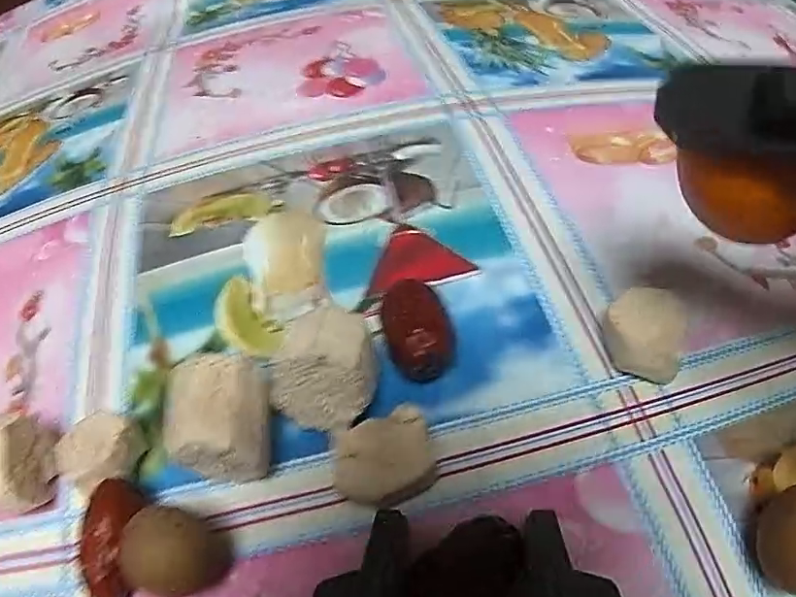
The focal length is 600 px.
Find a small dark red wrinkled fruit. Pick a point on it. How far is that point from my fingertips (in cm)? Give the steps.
Where the fingertips would meet: at (464, 528), depth ≈ 13.1 cm
Small dark red wrinkled fruit: at (420, 340), depth ≈ 14.5 cm
Forward = object depth - fingertip depth = 14.5 - 13.1 = 1.4 cm
Right of the fingertips ≈ -1.1 cm
Down from the fingertips ≈ -4.3 cm
Total distance = √(forward² + right² + down²) = √(1.4² + (-1.1)² + (-4.3)²) = 4.7 cm
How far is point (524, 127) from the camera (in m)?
0.22
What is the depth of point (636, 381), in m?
0.16
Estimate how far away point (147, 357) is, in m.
0.16
